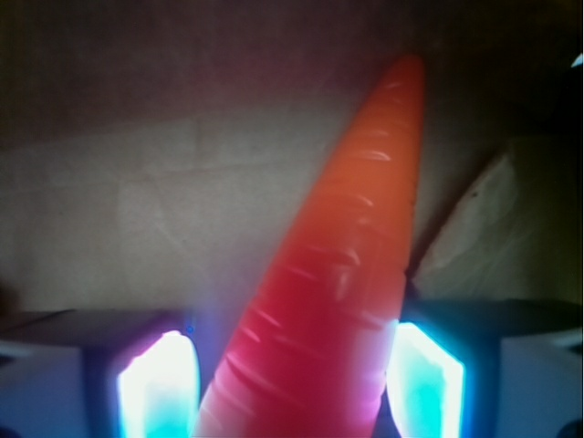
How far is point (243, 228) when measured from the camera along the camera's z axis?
0.09 meters

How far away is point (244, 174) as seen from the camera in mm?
86

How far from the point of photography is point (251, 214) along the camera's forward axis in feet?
0.28

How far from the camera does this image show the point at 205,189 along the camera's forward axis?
0.09 metres

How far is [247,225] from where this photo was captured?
86mm

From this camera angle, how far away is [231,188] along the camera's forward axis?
0.282ft

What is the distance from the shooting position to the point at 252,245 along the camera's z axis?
86 millimetres

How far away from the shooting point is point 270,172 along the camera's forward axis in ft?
0.28

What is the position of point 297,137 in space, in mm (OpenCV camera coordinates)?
(6, -25, 86)

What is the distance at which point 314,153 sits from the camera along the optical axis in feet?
0.28
